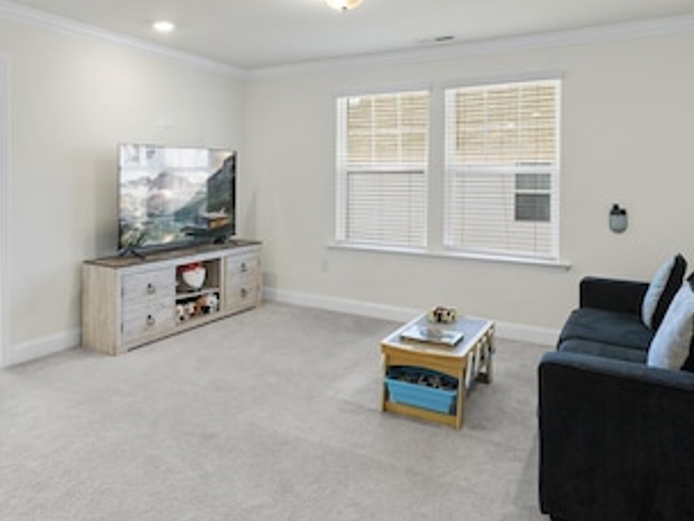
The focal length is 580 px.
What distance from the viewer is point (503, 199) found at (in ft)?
16.7

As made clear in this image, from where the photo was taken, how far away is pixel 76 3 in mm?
3563

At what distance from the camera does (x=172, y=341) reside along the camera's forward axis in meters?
4.63

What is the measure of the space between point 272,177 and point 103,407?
3.26 metres

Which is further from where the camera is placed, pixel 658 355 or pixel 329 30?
pixel 329 30

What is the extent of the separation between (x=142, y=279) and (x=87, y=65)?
1.76 m

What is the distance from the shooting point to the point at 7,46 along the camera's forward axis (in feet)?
11.8

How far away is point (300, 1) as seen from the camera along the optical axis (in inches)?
143

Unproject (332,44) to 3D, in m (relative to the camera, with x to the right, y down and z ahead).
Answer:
(-0.15, -1.89, 4.87)

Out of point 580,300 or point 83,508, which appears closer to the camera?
point 83,508

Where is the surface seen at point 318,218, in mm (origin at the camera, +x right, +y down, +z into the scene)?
(-325, -453, 5850)

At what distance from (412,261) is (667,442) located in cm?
328

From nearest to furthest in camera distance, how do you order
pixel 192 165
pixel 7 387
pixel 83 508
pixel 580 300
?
pixel 83 508, pixel 7 387, pixel 580 300, pixel 192 165

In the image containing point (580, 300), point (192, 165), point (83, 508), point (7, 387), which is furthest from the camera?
point (192, 165)

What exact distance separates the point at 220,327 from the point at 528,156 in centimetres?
298

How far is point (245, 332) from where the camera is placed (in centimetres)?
497

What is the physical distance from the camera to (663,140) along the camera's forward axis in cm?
449

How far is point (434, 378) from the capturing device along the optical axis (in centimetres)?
349

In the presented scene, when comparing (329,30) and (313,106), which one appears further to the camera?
(313,106)

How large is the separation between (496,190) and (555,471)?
303cm

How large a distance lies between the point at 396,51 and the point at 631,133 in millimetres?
1993

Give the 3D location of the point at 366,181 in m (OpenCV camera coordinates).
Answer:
(0.15, -0.79, 5.64)

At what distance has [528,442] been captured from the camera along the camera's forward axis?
10.6 feet
